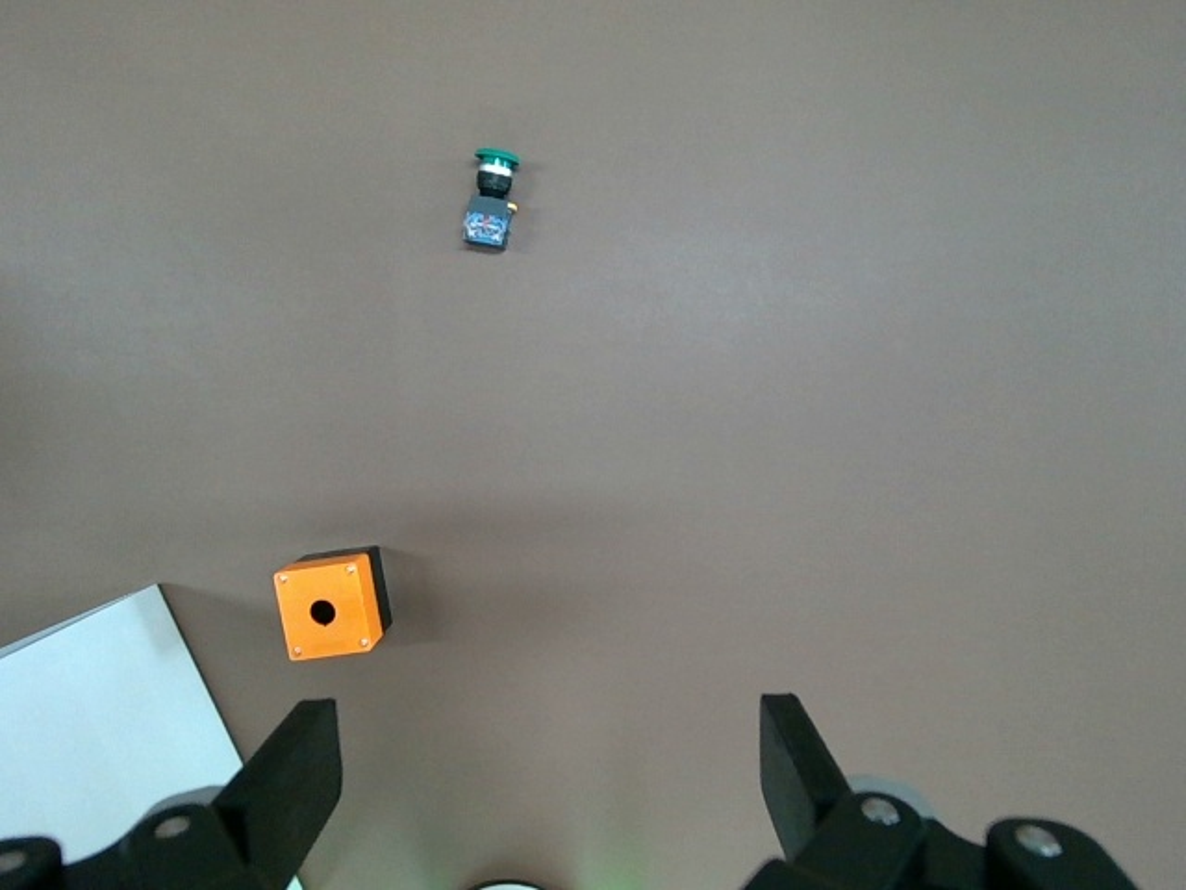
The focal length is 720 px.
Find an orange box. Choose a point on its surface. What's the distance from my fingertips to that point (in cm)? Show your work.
Where the fingertips would meet: at (550, 709), depth ≈ 16.4 cm
Orange box: at (330, 594), depth ≈ 60.2 cm
Ahead = object depth - fingertip depth = 60.2 - 16.4 = 43.8 cm
Right of the fingertips ≈ -21.4 cm
Down from the fingertips ≈ 6.3 cm
Total distance = sqrt(ahead^2 + right^2 + down^2) = sqrt(43.8^2 + (-21.4)^2 + 6.3^2) = 49.2 cm
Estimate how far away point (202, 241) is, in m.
0.633
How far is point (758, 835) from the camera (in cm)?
68.8
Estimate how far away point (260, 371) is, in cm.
64.6
